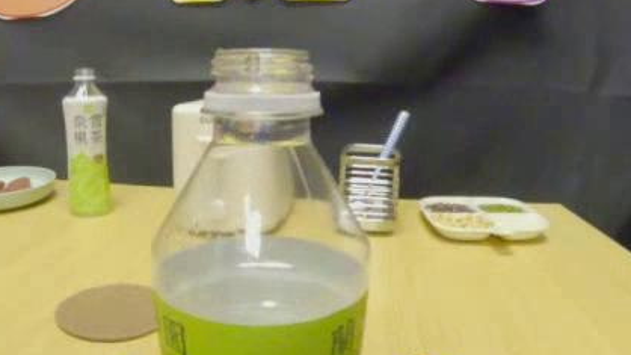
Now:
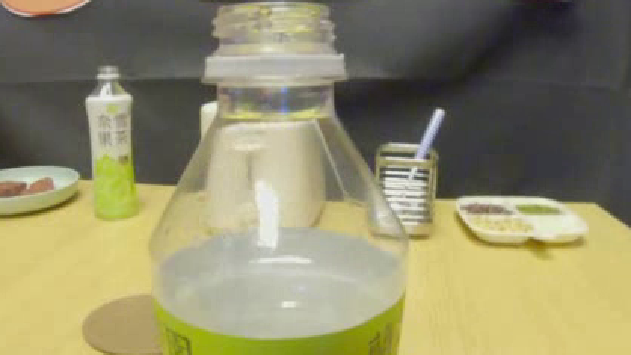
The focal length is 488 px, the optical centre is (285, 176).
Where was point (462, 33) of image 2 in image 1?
[430, 38]
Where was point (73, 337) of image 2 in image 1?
[45, 325]
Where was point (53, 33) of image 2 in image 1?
[32, 36]
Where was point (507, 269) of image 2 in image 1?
[468, 264]
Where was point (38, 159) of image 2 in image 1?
[15, 158]
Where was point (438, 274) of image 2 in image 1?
[400, 268]
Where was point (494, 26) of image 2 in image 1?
[461, 31]
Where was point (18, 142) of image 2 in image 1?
out of view
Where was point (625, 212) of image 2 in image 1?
[590, 212]
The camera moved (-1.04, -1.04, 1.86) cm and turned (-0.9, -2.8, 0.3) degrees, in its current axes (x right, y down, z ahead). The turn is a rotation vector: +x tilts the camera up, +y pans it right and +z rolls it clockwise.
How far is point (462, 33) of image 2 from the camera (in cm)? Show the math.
In image 1: (430, 38)
Lens distortion: too large to triangulate
Depth by eye ≈ 72.1 cm
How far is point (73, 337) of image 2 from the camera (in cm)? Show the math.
In image 1: (45, 325)
Lens distortion: too large to triangulate
Depth by eye ≈ 31.1 cm
